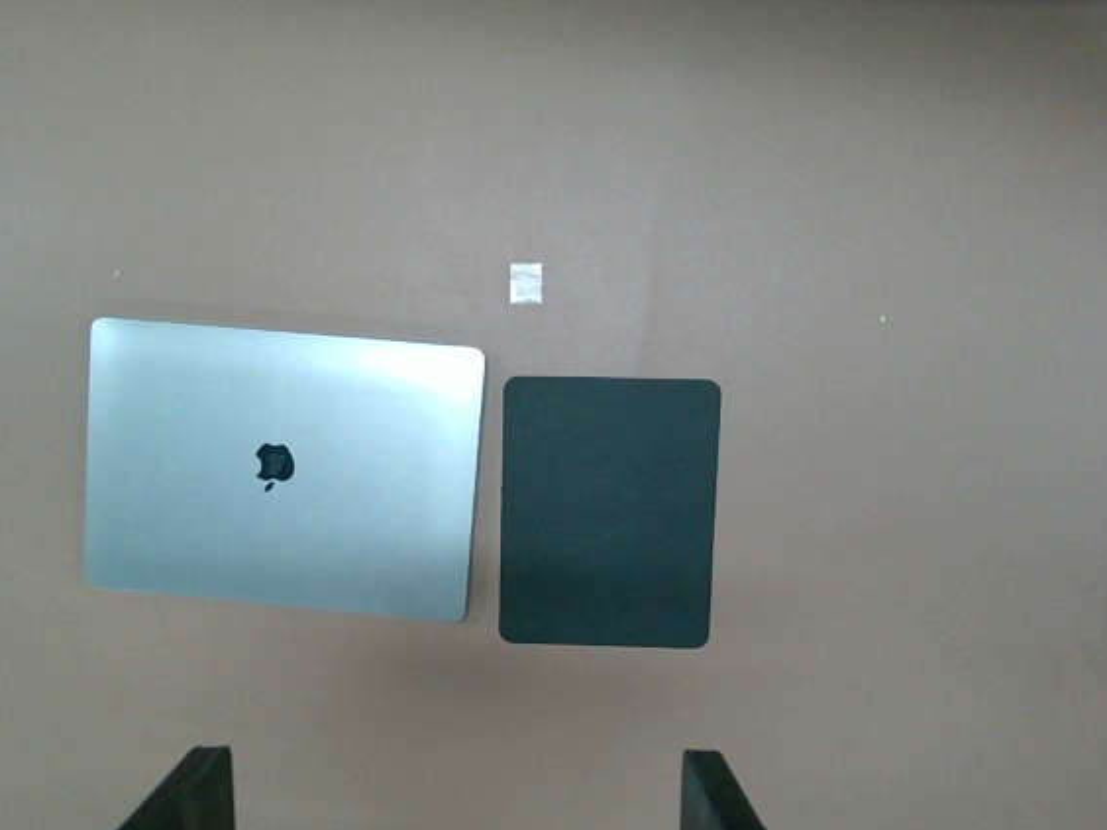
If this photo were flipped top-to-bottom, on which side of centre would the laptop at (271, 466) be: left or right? left
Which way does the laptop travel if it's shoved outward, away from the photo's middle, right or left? left
